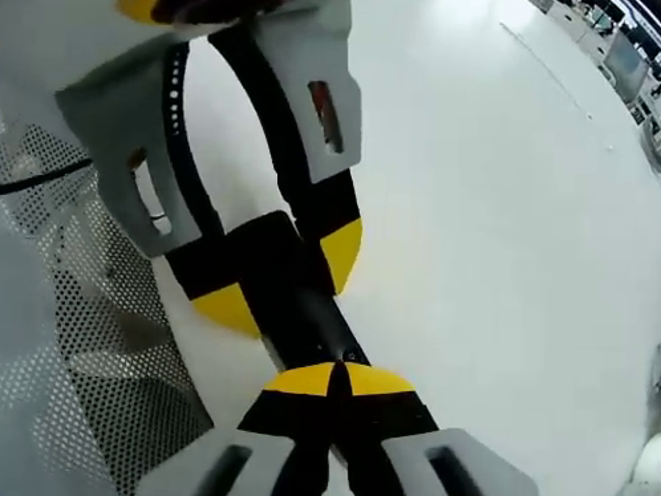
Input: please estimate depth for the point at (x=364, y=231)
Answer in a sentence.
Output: Seen from the camera, the point at (x=364, y=231) lies at a depth of 6.4 inches.
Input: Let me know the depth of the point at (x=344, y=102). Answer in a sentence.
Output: The point at (x=344, y=102) lies at roughly 3.3 inches from the camera.
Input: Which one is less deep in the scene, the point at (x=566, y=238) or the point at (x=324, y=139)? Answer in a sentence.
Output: Depth-wise, of the point at (x=566, y=238) and the point at (x=324, y=139), the nearer is the point at (x=324, y=139).
